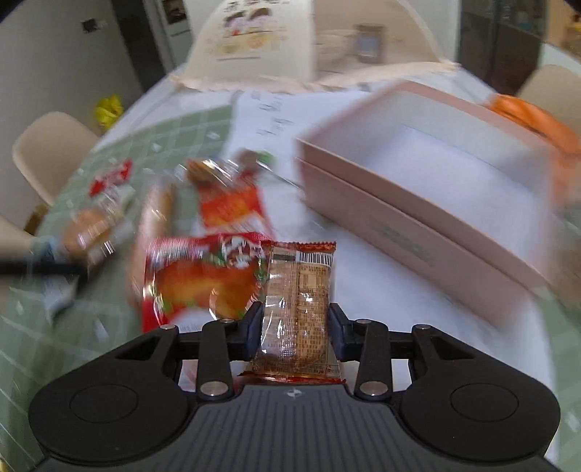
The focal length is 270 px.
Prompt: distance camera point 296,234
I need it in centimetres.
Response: 22.5cm

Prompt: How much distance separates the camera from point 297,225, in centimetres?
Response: 23.1cm

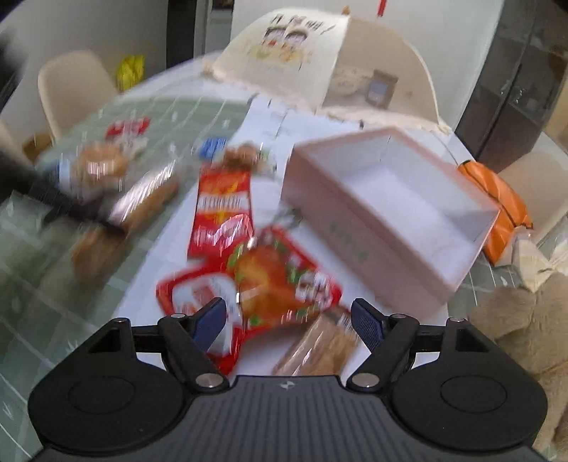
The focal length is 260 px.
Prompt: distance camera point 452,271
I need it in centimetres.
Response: 26.7cm

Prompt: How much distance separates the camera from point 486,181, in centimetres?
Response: 30.8cm

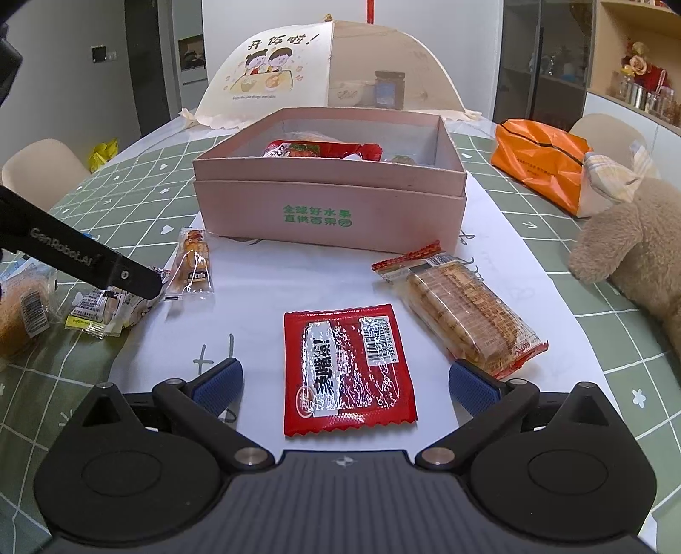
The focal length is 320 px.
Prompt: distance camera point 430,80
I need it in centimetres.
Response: 61.6cm

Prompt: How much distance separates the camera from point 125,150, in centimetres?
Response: 55.4cm

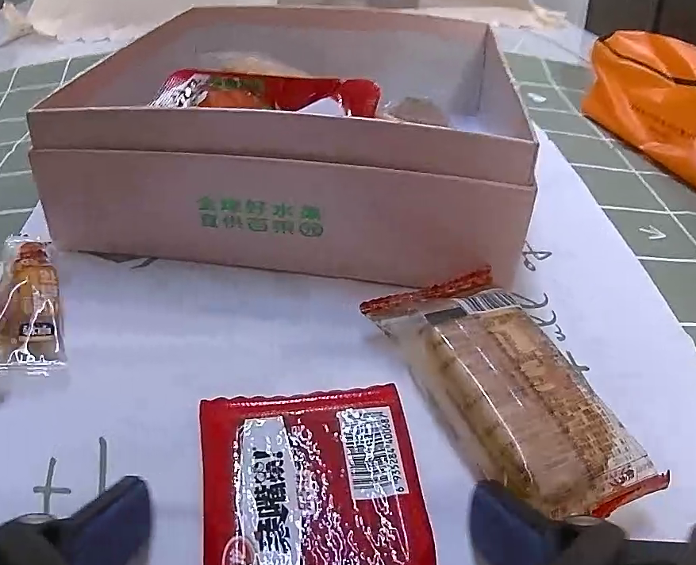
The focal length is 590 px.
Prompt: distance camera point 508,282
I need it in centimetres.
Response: 22.6cm

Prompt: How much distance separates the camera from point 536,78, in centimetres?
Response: 46.7cm

